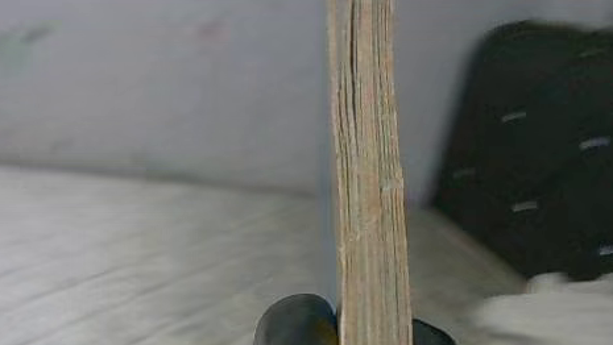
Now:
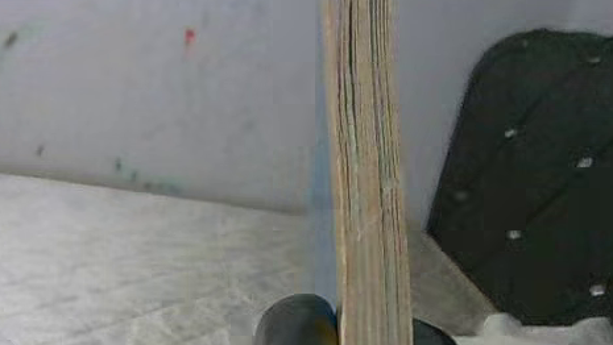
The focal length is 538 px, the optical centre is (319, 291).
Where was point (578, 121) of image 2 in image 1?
[579, 107]
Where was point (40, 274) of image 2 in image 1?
[117, 269]
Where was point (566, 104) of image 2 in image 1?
[566, 92]
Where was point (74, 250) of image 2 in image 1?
[134, 245]
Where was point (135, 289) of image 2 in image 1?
[207, 277]
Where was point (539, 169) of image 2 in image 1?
[543, 149]
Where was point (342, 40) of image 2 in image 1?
moved
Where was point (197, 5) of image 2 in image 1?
[213, 2]
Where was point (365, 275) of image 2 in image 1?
moved
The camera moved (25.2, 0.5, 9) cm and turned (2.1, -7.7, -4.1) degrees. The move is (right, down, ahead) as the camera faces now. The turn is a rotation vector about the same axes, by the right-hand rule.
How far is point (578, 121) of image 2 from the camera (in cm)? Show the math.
Match in image 1: (579, 107)
Lens distortion: small
Corrected for the turn = (579, 107) rotated by (-2.1, 7.7, 4.1) degrees = (684, 138)
Shift in x = 684 - 578 = 106 px
Pixels from centre = 684 - 319 = 365 px
Depth = (focal length * move right - pixels from centre * move ahead) / shift = (538 * 25.2 - 365 * 9) / 106 = (13557.6 - 3285) / 106 = 10272.6 / 106 = 96.9 cm
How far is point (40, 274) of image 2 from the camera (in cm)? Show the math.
Match in image 1: (117, 269)
Lens distortion: small
Corrected for the turn = (117, 269) rotated by (-2.1, 7.7, 4.1) degrees = (197, 278)
Shift in x = 197 - 40 = 157 px
Pixels from centre = 197 - 319 = -122 px
Depth = (focal length * move right - pixels from centre * move ahead) / shift = (538 * 25.2 - (-122) * 9) / 157 = (13557.6 - (-1098)) / 157 = 14655.6 / 157 = 93.3 cm
